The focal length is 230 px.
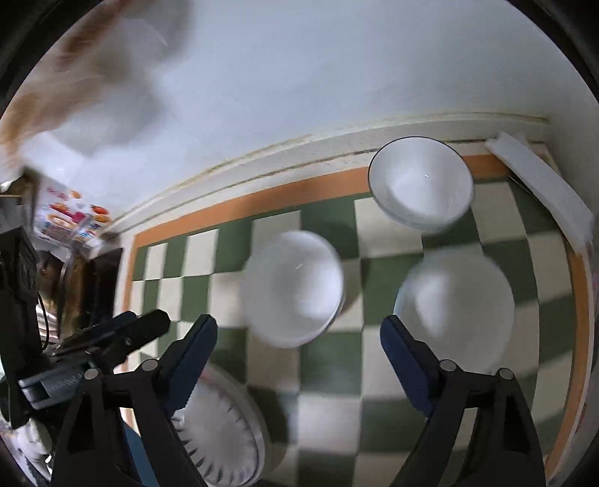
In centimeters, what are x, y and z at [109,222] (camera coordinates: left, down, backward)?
(55.2, -9.4, -50.4)

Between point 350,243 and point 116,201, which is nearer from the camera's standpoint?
point 350,243

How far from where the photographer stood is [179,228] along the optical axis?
0.409m

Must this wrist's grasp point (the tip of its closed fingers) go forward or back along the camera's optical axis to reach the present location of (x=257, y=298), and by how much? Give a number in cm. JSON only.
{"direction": "forward", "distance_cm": 11.7}

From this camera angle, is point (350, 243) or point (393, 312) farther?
point (350, 243)

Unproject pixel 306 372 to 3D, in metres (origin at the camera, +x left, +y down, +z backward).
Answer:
(-0.008, 0.136, -0.244)

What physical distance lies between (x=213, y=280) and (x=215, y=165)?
0.183m

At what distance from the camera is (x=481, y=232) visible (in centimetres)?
20.7

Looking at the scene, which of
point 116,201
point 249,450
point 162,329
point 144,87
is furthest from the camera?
point 116,201

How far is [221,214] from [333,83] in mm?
265

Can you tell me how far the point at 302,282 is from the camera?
0.269 meters

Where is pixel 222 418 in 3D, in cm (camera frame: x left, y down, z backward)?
(10.3, 21.7, -23.9)

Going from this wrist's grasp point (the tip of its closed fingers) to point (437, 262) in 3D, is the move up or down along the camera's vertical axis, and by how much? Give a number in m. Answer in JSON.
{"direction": "up", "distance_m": 0.028}

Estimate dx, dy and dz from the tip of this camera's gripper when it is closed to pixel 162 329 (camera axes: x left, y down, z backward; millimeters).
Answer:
(105, 20, -19)

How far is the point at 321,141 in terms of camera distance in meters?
0.283

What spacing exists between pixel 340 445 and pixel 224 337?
0.211 meters

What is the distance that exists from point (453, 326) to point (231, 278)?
291mm

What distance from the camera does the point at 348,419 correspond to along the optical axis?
208mm

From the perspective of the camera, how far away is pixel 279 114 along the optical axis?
247 mm

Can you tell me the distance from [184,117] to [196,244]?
0.704ft

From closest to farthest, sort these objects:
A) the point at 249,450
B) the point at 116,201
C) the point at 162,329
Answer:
1. the point at 162,329
2. the point at 249,450
3. the point at 116,201

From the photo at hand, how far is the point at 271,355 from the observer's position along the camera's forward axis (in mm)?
266

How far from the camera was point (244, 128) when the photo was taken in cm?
26.8

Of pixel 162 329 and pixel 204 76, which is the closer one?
pixel 162 329

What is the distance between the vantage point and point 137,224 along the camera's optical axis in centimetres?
49.3

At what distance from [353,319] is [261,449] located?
0.192 m

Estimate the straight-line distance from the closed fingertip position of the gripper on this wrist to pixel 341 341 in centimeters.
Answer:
13.3
